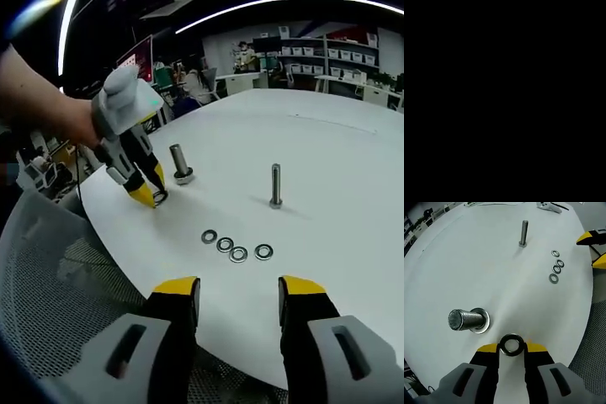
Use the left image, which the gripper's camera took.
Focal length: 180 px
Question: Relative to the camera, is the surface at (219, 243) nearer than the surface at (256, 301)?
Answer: no

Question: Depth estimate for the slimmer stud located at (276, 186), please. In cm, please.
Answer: 19.6cm from the camera.

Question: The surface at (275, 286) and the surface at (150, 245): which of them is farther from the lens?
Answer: The surface at (150, 245) is deeper.

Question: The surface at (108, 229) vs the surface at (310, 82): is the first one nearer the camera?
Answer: yes

